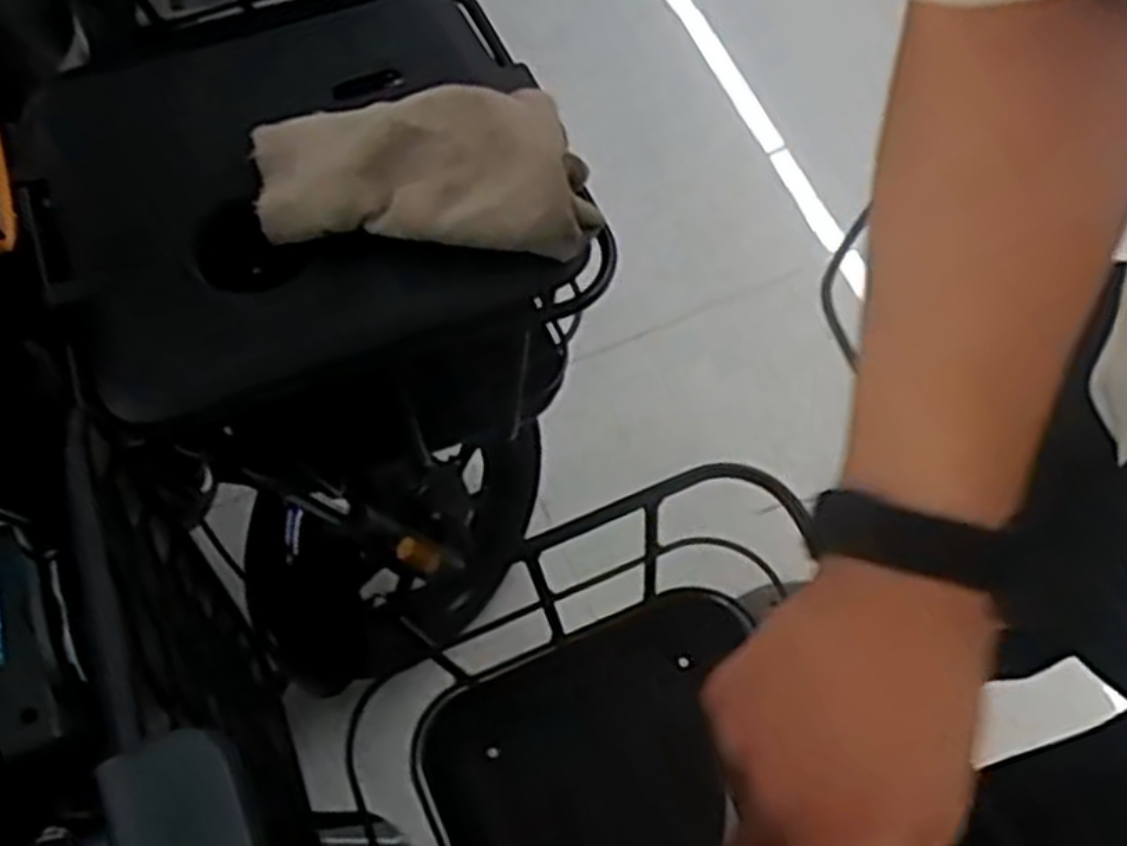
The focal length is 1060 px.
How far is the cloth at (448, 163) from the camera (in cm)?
61.7
